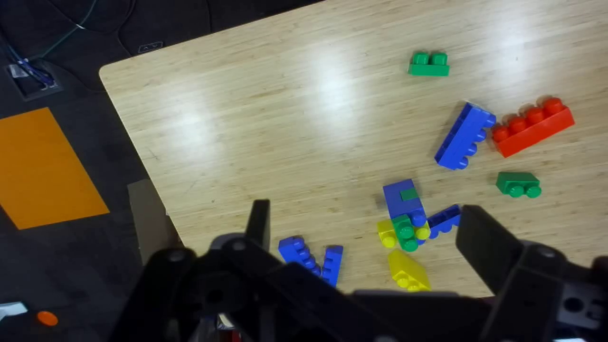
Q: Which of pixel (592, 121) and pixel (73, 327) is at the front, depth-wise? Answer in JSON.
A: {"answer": "pixel (592, 121)"}
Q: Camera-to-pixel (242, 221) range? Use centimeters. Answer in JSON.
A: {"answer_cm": 84.3}
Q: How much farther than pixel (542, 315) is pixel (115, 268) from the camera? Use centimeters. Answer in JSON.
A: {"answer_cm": 222.1}
